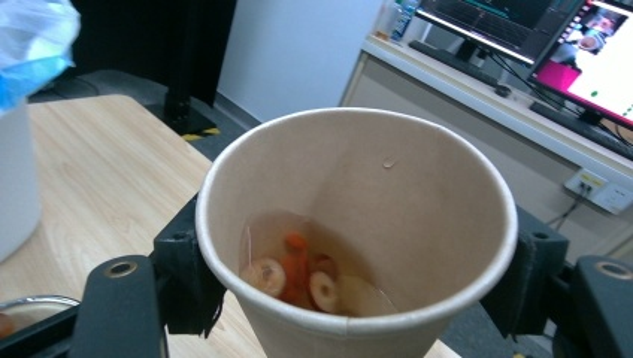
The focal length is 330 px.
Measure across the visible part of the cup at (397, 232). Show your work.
Actual size: about 6.6 cm
Opposite edges: (197, 232), (515, 232)
Apparent size = 515 - 197 = 318 px
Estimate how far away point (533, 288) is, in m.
0.069
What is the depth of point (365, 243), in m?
0.139
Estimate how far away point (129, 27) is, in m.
1.458
